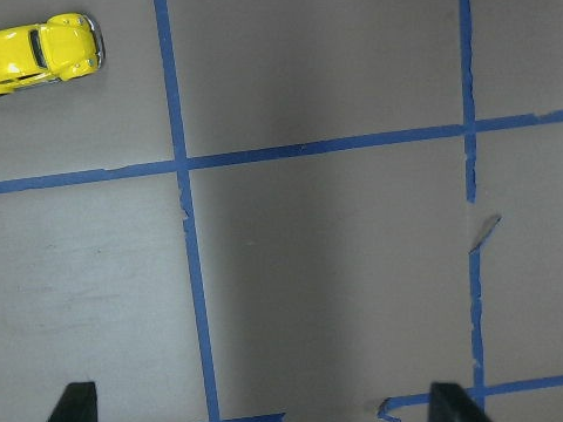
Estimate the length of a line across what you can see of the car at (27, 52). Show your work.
Actual span ≈ 4.4 cm
Edge pixels: (21, 26), (35, 85)
Span in the image = √((35 - 21)² + (85 - 26)²) = 61 px
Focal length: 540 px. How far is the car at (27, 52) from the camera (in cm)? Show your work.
Distance = focal length × actual span / span in the image = 540 × 4.4 / 61 = 39.0 cm
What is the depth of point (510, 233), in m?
0.468
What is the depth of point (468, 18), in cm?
43.6
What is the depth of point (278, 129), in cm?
44.7
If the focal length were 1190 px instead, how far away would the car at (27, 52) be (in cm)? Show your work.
Distance = focal length × actual span / span in the image = 1190 × 4.4 / 61 = 85.8 cm
